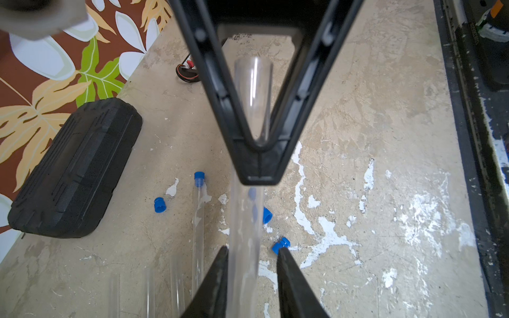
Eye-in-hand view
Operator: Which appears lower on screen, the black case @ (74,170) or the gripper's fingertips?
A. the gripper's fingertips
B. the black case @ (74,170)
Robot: A. the gripper's fingertips
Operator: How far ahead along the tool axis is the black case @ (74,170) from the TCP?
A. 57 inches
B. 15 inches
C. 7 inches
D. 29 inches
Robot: C. 7 inches
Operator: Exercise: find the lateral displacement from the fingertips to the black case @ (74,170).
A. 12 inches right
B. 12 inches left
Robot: B. 12 inches left
